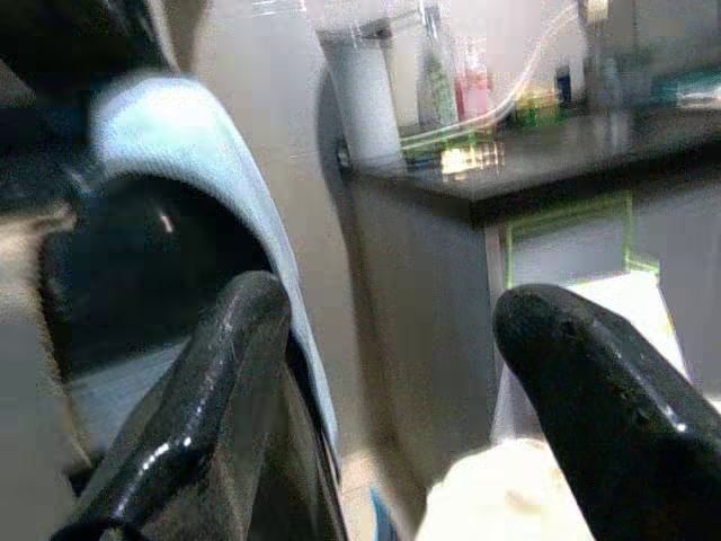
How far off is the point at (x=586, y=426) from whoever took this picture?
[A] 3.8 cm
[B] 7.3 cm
B
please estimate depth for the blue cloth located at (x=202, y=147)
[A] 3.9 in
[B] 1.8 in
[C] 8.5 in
C
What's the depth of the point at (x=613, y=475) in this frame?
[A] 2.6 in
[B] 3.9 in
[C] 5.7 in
A
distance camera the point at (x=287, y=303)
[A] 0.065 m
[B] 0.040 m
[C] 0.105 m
C
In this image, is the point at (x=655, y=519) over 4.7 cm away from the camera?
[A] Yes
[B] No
A
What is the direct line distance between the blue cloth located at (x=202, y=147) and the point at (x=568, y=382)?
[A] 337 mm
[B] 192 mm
B
